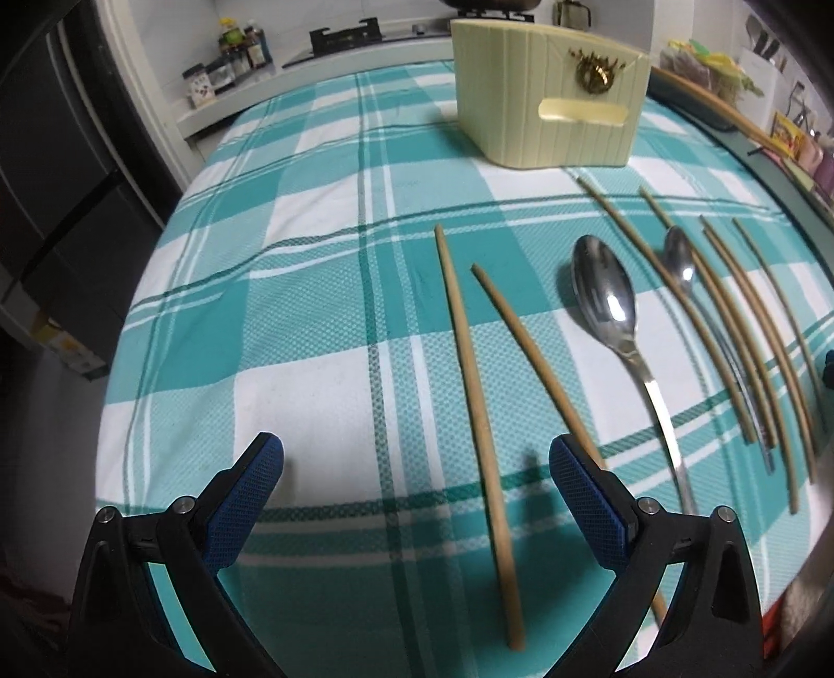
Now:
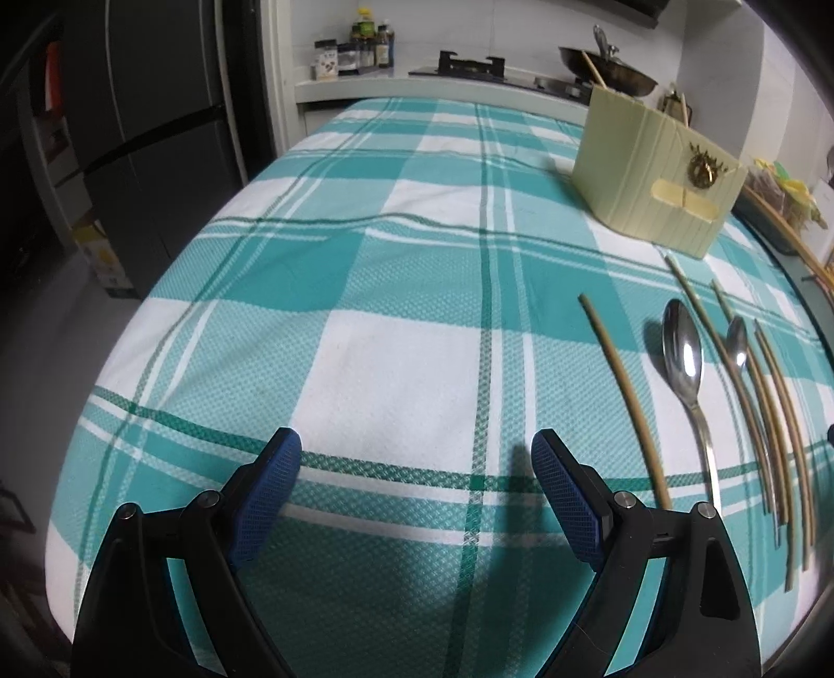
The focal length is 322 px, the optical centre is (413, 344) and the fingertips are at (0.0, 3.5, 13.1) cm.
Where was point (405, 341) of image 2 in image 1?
[301, 384]
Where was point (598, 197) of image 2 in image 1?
[485, 137]
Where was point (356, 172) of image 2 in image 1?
[239, 205]
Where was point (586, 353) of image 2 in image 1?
[487, 335]
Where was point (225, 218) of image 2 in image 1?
[140, 302]
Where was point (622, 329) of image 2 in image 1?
[529, 288]
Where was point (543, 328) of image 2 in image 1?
[433, 323]
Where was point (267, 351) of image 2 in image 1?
[199, 430]
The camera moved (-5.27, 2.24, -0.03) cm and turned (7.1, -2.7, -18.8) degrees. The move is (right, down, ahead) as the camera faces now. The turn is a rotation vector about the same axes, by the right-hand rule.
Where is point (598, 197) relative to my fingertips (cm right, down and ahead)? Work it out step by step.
Match in image 1: (485, 137)
Lens distortion: too large to triangulate
Depth ≈ 24.3 cm
Right of the camera ≈ 17.3 cm
Down from the camera ≈ -13.9 cm
From the fingertips = (right, down, depth) - fingertips = (17.3, -13.9, 24.3) - (0.0, 3.5, 13.1) = (17.3, -17.4, 11.2) cm
Between the fingers? no
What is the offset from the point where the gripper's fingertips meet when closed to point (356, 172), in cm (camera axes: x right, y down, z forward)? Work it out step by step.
Match in image 1: (239, 205)
Lens distortion: too large to triangulate
Depth ≈ 28.1 cm
Right of the camera ≈ -5.7 cm
Down from the camera ≈ -16.9 cm
From the fingertips = (right, down, depth) - fingertips = (-5.7, -16.9, 28.1) - (0.0, 3.5, 13.1) = (-5.7, -20.4, 15.0) cm
Between the fingers? no
